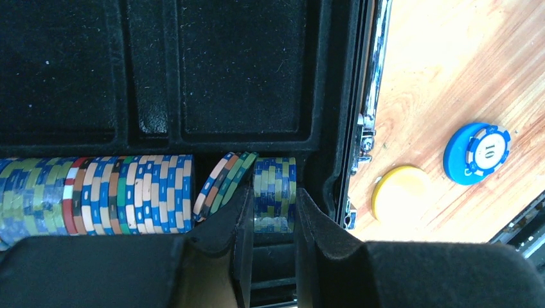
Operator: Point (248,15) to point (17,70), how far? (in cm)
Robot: About 11.2cm
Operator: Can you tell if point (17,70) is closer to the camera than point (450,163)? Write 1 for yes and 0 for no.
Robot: 1
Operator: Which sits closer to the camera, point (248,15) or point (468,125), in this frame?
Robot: Point (248,15)
